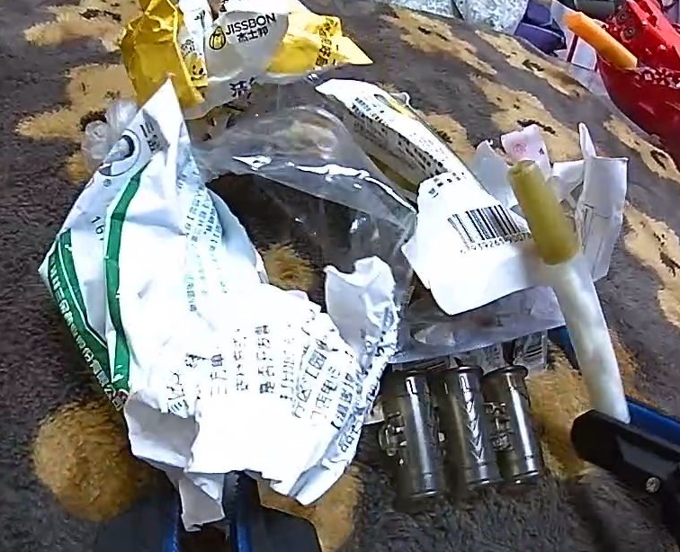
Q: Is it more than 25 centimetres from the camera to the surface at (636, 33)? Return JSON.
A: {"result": true}
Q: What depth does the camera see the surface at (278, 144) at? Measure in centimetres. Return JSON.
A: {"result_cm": 15.5}
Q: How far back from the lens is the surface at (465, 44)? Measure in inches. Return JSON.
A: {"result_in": 19.9}
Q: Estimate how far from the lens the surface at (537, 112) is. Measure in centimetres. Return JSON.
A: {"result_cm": 42.7}
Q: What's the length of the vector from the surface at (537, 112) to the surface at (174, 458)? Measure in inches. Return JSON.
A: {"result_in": 16.7}
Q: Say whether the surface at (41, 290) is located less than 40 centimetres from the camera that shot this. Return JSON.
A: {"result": true}
